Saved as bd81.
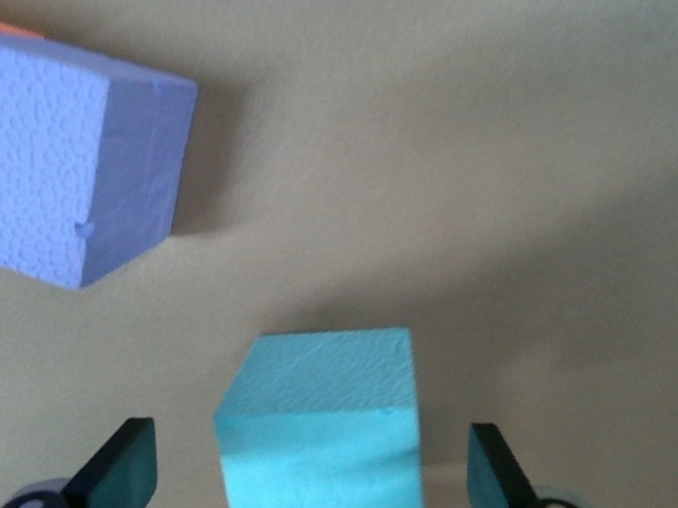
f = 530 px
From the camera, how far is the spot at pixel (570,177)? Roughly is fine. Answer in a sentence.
The spot at pixel (570,177) is at a depth of 7 inches.
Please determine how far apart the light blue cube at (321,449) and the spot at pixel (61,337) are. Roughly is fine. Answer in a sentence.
As the crow flies, the light blue cube at (321,449) to the spot at pixel (61,337) is 5 inches.
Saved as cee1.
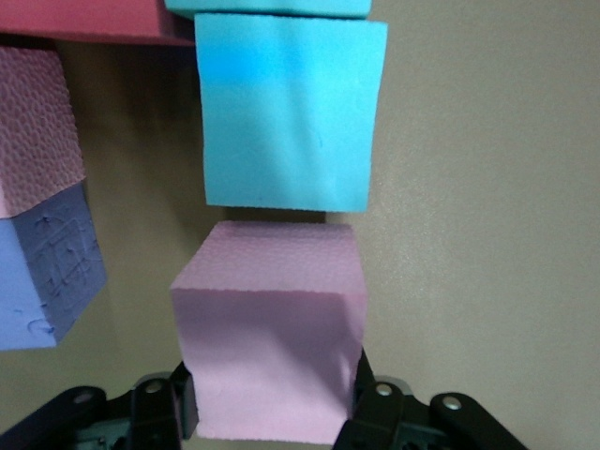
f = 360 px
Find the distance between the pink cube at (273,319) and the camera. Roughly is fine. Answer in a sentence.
The pink cube at (273,319) has a depth from the camera of 4 inches.
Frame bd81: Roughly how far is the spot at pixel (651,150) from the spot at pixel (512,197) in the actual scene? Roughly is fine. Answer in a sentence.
From the spot at pixel (651,150) to the spot at pixel (512,197) it is 2 inches.
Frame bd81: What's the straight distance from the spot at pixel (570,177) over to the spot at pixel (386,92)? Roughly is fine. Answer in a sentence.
The distance of the spot at pixel (570,177) from the spot at pixel (386,92) is about 3 inches.
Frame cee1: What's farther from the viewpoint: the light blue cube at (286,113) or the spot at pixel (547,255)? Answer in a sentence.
Of the pair the light blue cube at (286,113) and the spot at pixel (547,255), the one farther out is the spot at pixel (547,255).
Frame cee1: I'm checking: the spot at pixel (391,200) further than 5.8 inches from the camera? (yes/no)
Yes
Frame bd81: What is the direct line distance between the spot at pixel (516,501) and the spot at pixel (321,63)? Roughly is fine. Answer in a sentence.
The Euclidean distance from the spot at pixel (516,501) to the spot at pixel (321,63) measures 6 inches.
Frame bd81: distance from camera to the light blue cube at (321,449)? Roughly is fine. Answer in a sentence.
The light blue cube at (321,449) lies at roughly 6 inches from the camera.
